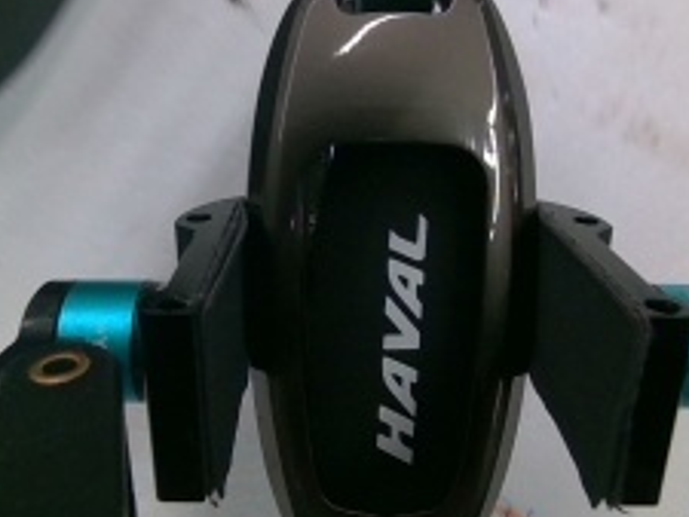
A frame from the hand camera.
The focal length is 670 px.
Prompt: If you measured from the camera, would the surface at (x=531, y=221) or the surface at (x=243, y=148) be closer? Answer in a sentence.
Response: The surface at (x=531, y=221) is in front.

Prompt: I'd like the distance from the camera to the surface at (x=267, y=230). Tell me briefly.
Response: Looks like 3.3 inches.

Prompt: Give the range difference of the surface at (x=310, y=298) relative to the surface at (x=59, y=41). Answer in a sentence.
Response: Depth difference is -3.0 inches.

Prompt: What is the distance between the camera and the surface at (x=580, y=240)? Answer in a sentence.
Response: It's 3.2 inches away.

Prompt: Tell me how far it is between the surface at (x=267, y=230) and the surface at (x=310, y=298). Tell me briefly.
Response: About 0.4 inches, straight-line.

